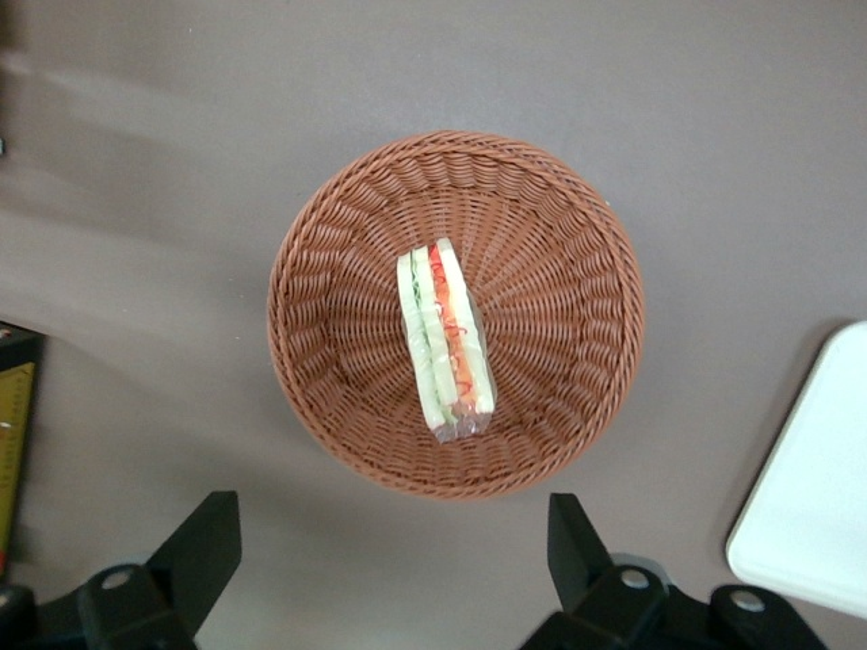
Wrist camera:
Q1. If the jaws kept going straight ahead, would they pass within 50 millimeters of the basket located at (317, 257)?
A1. No

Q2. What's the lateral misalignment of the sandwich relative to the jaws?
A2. 19 millimeters to the right

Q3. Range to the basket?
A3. 422 millimeters

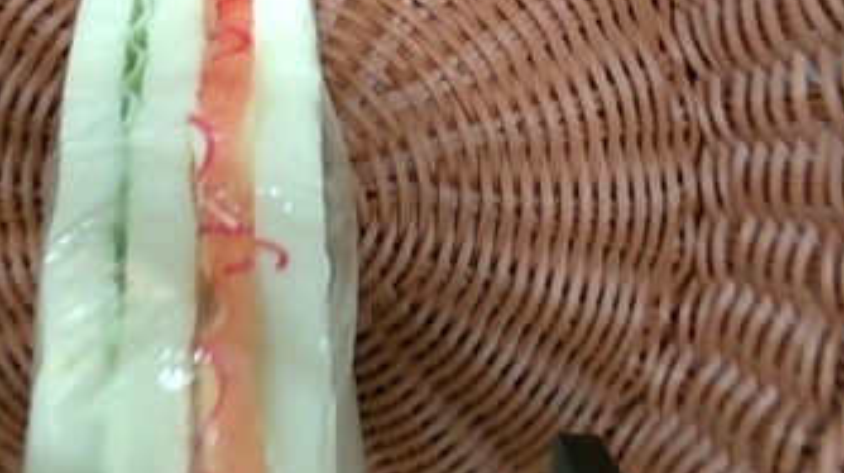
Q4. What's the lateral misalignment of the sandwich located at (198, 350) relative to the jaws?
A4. 11 millimeters to the left

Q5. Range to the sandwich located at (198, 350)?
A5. 154 millimeters

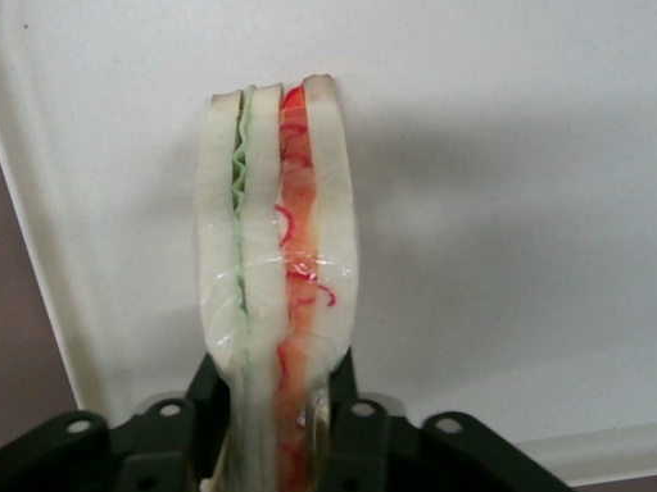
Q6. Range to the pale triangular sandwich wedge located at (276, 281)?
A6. 136 millimeters

